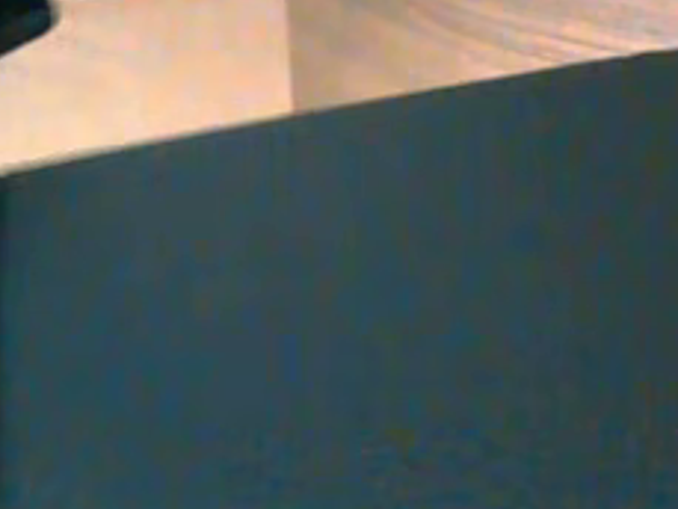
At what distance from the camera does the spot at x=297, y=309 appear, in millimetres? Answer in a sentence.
The camera sees the spot at x=297, y=309 at a depth of 185mm.
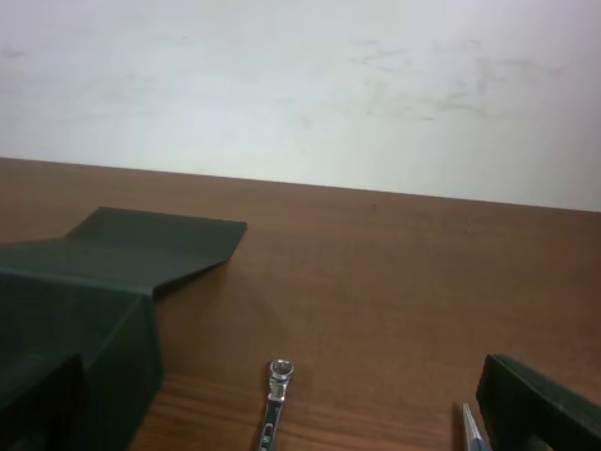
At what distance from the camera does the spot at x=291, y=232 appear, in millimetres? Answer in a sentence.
The camera sees the spot at x=291, y=232 at a depth of 508mm.
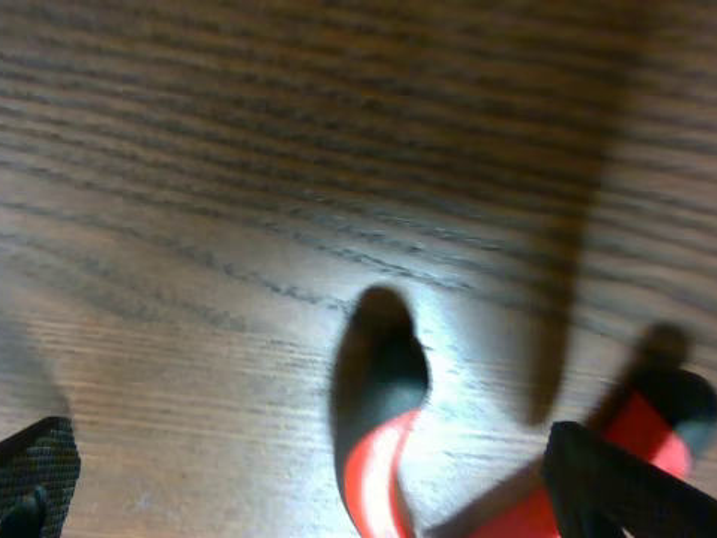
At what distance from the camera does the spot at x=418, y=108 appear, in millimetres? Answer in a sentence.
The camera sees the spot at x=418, y=108 at a depth of 70mm.
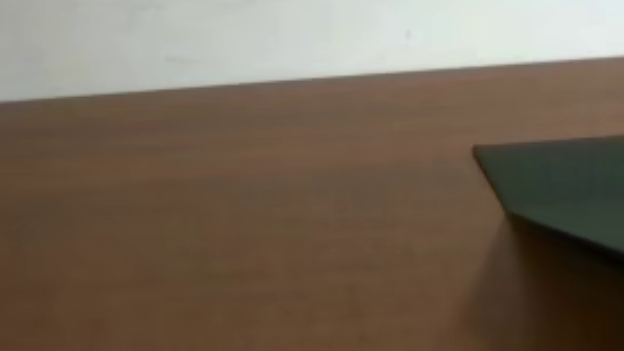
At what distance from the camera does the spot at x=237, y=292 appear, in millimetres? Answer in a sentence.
The camera sees the spot at x=237, y=292 at a depth of 392mm.
